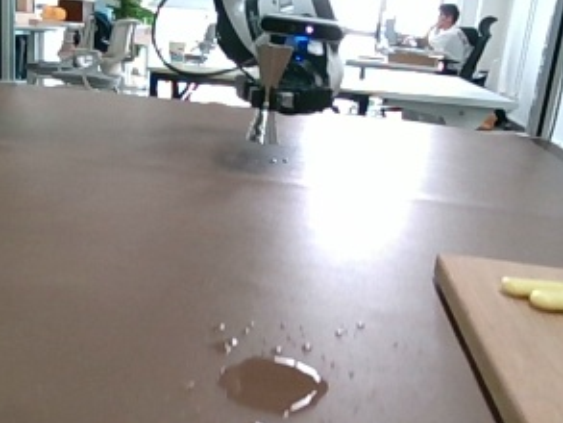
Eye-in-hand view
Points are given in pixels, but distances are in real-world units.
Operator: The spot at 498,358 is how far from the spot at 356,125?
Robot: About 110.4 centimetres.
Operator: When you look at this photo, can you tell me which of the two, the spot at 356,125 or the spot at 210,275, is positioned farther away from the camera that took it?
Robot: The spot at 356,125 is the farther one.
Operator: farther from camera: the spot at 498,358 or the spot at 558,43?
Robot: The spot at 558,43 lies farther out.
